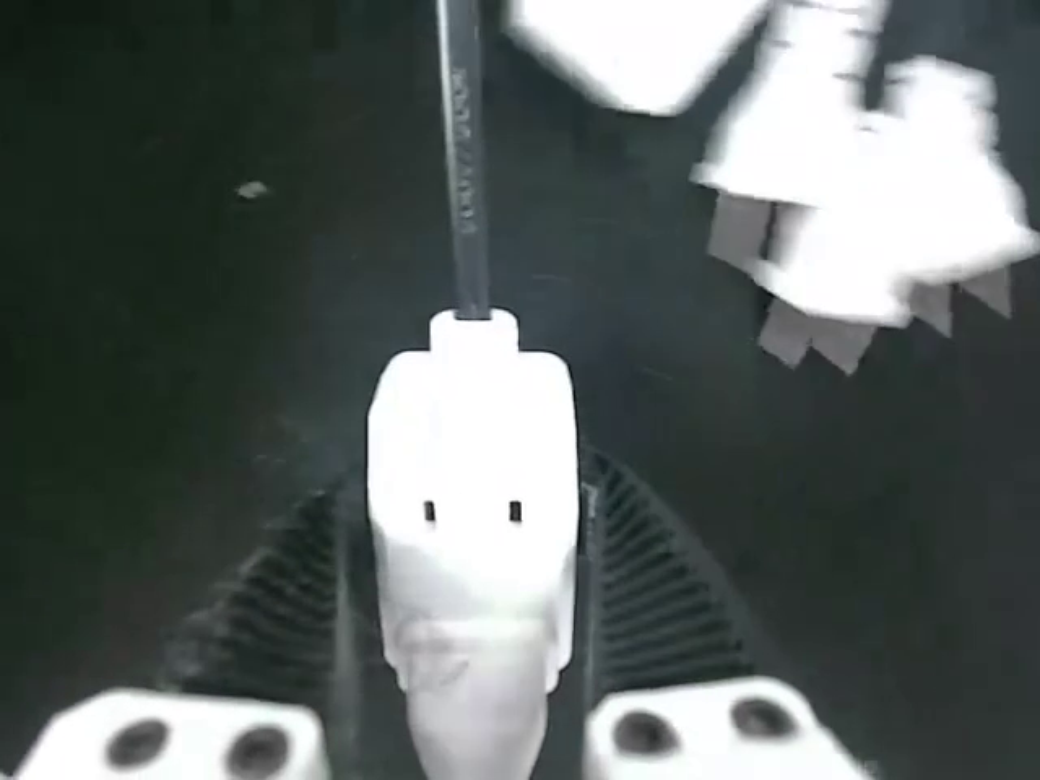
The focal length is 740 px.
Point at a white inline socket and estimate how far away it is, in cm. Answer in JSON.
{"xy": [472, 415], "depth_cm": 10.9}
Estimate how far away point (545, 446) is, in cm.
11.0
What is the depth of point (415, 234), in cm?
15.5
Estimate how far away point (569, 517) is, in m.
0.11
